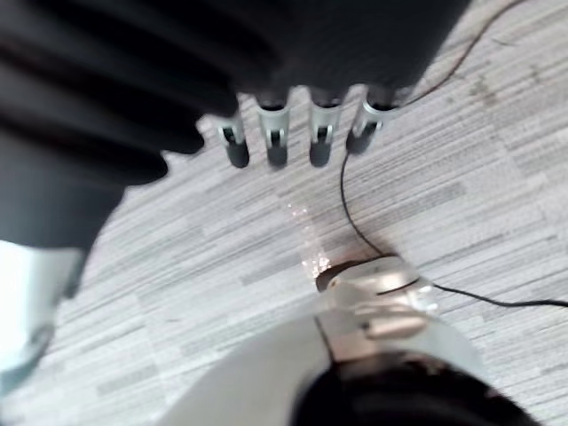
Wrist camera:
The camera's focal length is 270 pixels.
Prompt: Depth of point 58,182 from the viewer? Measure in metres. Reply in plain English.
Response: Estimated at 0.117 m.

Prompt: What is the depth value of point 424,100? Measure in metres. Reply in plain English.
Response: Roughly 0.551 m from the viewpoint.

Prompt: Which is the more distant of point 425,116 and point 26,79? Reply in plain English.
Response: Point 425,116 is more distant.

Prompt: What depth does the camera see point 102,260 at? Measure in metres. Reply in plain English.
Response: Maybe 0.738 m.

